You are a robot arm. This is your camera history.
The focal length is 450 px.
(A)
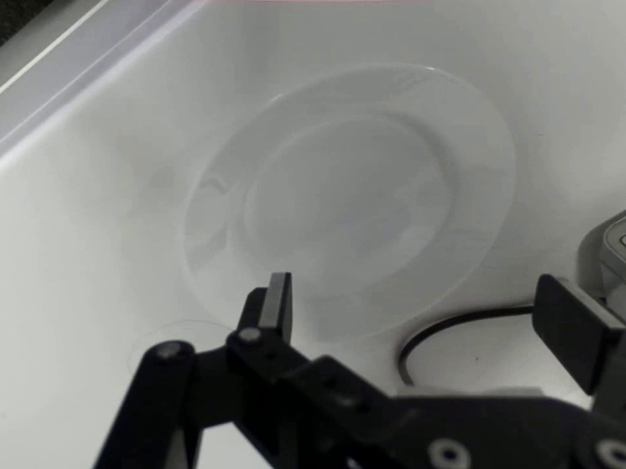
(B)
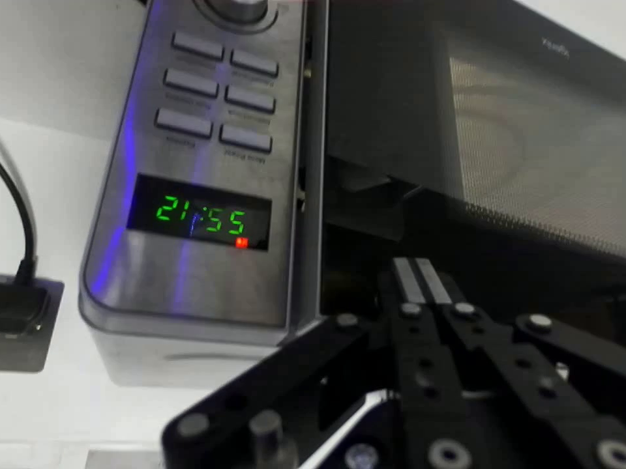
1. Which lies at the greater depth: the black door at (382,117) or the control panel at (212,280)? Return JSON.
{"answer": "black door"}
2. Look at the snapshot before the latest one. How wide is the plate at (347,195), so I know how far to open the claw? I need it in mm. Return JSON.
{"answer_mm": 199}
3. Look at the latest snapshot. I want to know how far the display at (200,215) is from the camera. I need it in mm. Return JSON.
{"answer_mm": 181}
